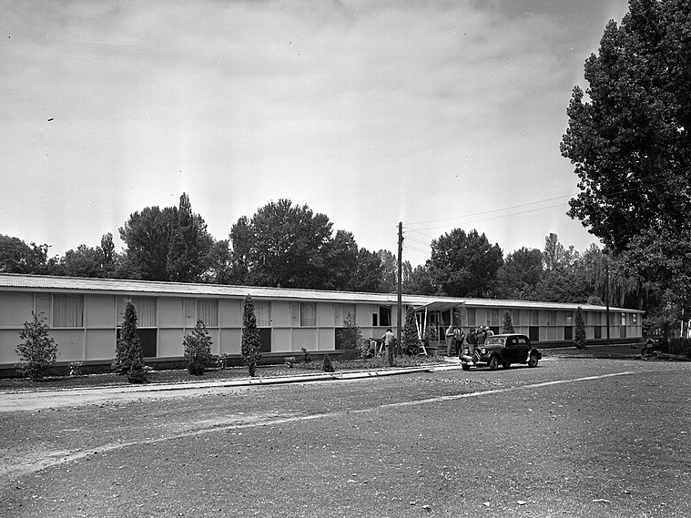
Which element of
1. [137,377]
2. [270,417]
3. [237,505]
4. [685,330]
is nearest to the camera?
[237,505]

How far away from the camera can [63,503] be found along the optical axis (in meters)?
7.77

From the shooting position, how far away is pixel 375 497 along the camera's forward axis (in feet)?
25.8

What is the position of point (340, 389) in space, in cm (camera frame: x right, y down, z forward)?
(-14, 396, 2105)

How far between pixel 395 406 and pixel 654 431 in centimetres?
596

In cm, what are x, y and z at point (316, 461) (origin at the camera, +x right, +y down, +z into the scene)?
(-41, 287, 983)

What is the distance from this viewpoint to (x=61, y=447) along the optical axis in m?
11.3

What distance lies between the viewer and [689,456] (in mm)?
9916

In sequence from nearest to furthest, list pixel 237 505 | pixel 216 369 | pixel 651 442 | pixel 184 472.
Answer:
1. pixel 237 505
2. pixel 184 472
3. pixel 651 442
4. pixel 216 369

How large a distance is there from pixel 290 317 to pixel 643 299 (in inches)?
1682

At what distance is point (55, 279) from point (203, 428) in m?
17.8

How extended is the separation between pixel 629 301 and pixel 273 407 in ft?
181

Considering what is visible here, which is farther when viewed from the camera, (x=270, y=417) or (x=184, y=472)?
(x=270, y=417)

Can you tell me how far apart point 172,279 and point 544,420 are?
2581 inches

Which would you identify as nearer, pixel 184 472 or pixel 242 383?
pixel 184 472

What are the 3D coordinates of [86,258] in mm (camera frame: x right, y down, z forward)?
(-28231, -98, 75286)

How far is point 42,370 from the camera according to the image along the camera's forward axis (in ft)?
77.6

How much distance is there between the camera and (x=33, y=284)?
25.2m

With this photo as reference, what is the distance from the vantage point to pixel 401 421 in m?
13.6

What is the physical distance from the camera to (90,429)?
13.1m

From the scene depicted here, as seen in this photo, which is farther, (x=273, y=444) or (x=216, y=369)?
(x=216, y=369)

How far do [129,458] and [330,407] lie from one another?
6.78 m

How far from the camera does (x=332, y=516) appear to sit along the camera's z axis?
282 inches
